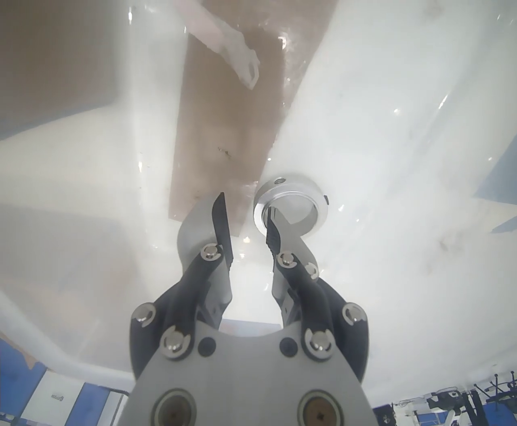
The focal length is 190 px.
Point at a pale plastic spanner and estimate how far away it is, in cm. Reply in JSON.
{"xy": [234, 41], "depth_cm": 8.9}
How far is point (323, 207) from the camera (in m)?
0.132
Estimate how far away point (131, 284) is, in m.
0.144
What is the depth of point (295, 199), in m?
0.133
